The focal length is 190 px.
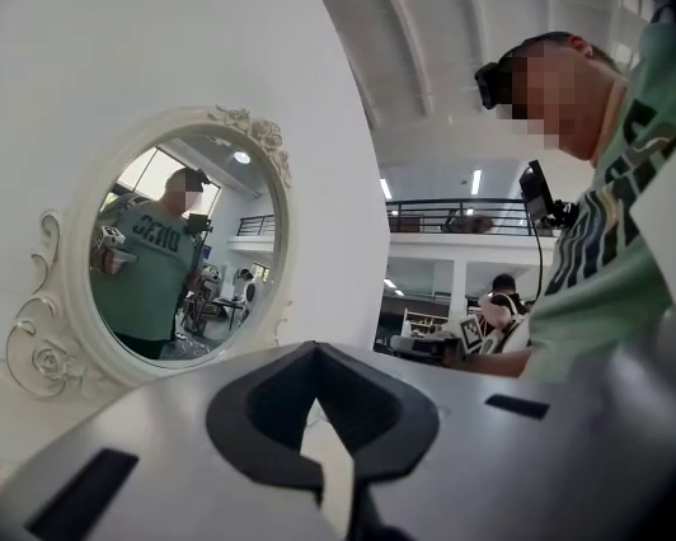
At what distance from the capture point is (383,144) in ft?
16.82

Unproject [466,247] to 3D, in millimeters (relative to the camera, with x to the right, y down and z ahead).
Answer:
(2487, -400, 3372)

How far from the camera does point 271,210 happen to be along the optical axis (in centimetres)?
52.5

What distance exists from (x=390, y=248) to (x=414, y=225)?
0.83 meters

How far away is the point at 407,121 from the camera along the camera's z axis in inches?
185.15

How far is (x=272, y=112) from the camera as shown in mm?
437

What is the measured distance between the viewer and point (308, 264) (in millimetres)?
698

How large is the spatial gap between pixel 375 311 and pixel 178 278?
5.346 feet

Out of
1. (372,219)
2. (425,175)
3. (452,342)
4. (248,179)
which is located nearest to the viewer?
(452,342)

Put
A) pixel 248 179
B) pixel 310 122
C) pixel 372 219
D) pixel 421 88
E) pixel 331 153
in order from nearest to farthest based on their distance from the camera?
1. pixel 248 179
2. pixel 310 122
3. pixel 331 153
4. pixel 372 219
5. pixel 421 88

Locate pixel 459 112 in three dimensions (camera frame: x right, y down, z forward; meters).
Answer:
(3.638, -4.348, 3.992)

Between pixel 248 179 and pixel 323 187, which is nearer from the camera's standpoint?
pixel 248 179

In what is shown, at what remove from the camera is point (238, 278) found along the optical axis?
0.47 metres

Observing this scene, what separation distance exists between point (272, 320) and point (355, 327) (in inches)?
32.29

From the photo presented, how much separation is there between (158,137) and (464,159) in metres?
6.38

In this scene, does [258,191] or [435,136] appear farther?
[435,136]

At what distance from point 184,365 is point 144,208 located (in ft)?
1.18

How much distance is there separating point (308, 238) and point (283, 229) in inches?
5.01

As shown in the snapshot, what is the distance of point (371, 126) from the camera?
5.04 meters

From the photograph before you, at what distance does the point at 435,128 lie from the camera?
4485 mm

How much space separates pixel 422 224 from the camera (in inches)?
164.92

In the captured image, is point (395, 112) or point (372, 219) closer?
point (372, 219)

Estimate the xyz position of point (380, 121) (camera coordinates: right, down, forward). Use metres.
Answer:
(1.434, -4.517, 4.842)
